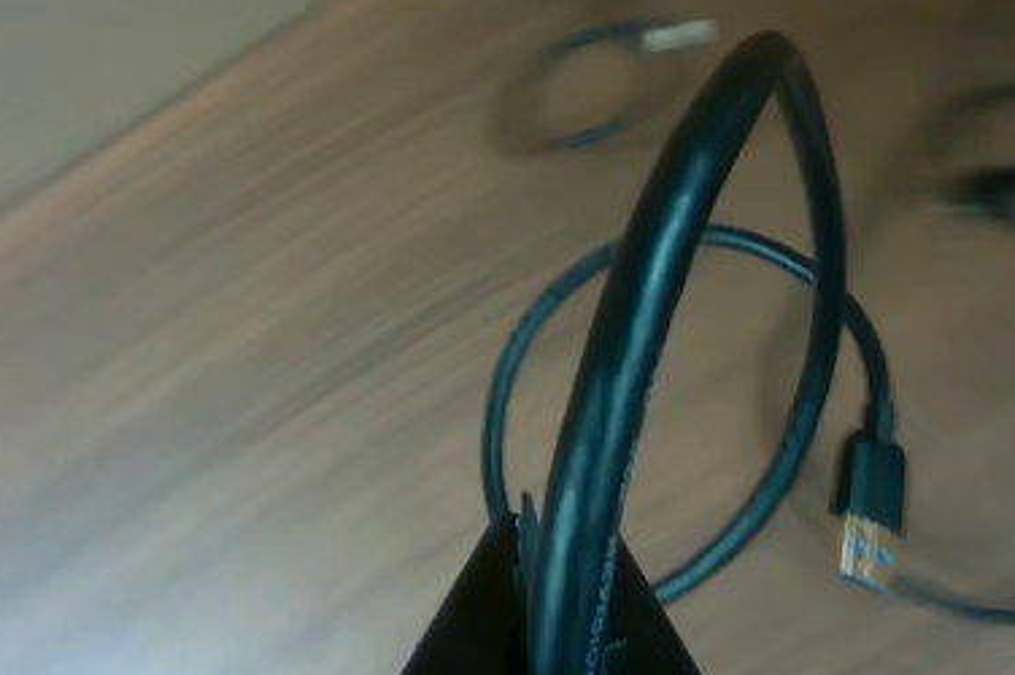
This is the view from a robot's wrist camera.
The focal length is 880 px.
<question>For a two-finger grasp, how wide is the small plug at pixel (873, 457)?</question>
<answer>roughly 28 millimetres</answer>
<question>how long is the small plug at pixel (873, 457)</question>
<answer>roughly 62 millimetres</answer>
<question>What's the range from the camera to the small plug at pixel (873, 457)?</question>
<answer>roughly 386 millimetres</answer>
